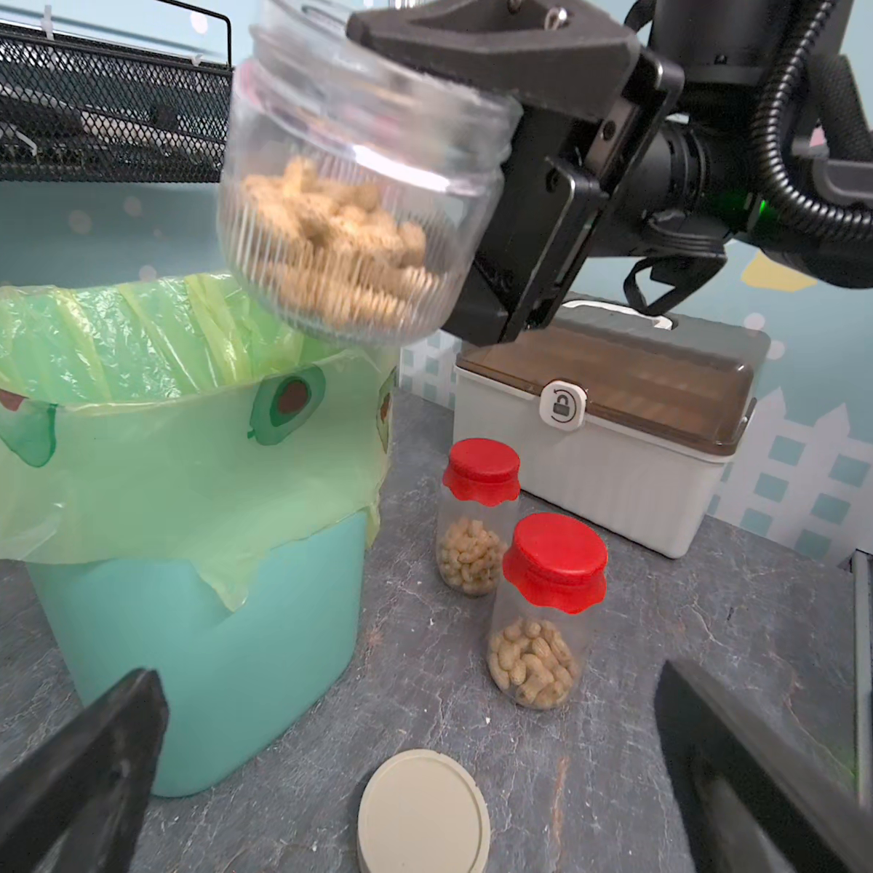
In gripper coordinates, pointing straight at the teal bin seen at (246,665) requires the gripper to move down.
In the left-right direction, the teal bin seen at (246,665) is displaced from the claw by 9.1 cm to the left.
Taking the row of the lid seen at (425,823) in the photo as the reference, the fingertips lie above it.
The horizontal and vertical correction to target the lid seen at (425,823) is 1.2 cm to the right and 24.0 cm down.
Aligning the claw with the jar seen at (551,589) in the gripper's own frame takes 9.8 cm to the right and 15.2 cm down.
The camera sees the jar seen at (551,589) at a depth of 32.6 cm.
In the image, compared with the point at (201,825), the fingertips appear higher.
